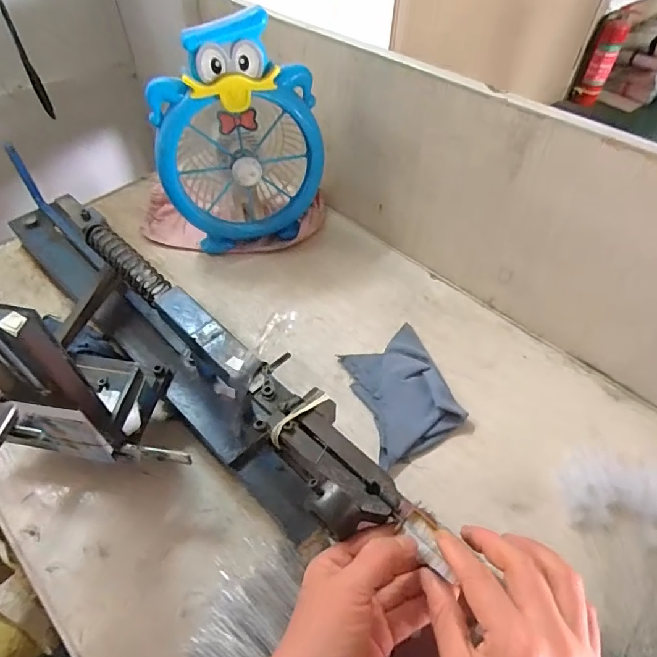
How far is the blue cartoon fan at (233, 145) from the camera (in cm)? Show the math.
Edge pixels: (243, 9), (242, 253)
True span: about 35.1 cm
Span in pixels = sqrt((243 - 242)^2 + (253 - 9)^2) = 244 px
Focal length: about 460 px
Depth = focal length * true span / span in pixels = 460 * 35.1 / 244 = 66.2 cm
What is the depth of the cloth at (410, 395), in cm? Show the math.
Edge pixels: (357, 354), (410, 460)
True span: about 14.5 cm
Span in pixels = sqrt((410 - 357)^2 + (460 - 354)^2) = 119 px
Depth = focal length * true span / span in pixels = 460 * 14.5 / 119 = 56.1 cm
